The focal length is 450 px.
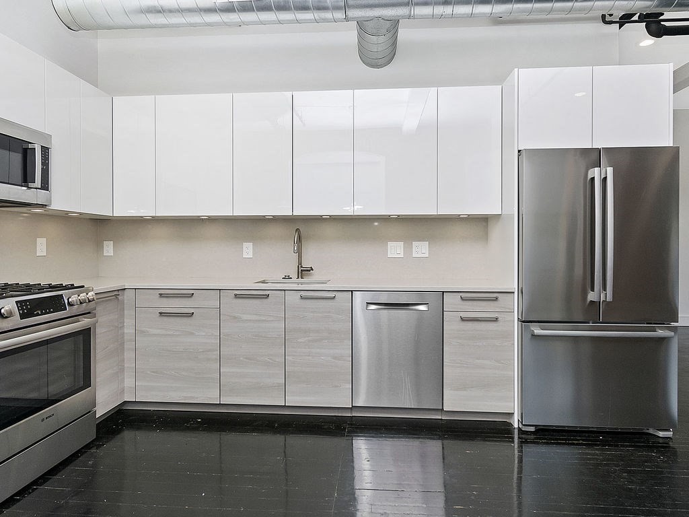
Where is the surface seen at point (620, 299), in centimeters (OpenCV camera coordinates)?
(162, 24, 267)

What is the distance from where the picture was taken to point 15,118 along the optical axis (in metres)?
2.43

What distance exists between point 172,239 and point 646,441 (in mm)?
3566

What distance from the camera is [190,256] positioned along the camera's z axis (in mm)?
3699

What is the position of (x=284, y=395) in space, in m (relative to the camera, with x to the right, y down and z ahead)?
(-0.40, 0.91, 3.02)

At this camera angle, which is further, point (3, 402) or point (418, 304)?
point (418, 304)

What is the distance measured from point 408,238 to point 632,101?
1.69m

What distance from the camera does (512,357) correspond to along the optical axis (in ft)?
9.48

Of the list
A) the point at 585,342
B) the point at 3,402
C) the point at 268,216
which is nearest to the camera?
the point at 3,402

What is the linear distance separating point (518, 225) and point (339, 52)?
2.00m

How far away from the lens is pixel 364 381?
298 centimetres

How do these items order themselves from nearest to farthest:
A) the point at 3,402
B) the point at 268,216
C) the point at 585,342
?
1. the point at 3,402
2. the point at 585,342
3. the point at 268,216

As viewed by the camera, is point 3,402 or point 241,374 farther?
point 241,374

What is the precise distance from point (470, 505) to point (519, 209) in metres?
1.69

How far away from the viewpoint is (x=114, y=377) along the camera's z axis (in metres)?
2.99

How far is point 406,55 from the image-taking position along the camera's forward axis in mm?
3592

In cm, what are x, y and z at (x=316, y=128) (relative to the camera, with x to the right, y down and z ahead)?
(-20, -92, 321)

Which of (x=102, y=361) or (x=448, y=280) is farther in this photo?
(x=448, y=280)

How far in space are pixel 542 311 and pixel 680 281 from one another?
537 centimetres

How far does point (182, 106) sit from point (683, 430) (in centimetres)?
396

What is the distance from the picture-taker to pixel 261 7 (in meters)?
2.46

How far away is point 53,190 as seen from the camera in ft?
8.91

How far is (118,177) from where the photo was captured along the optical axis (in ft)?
10.9
